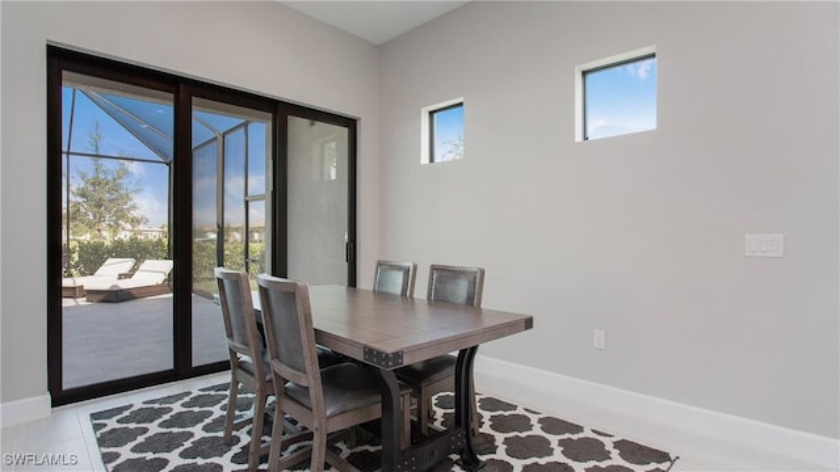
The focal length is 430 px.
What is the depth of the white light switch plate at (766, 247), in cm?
239.1
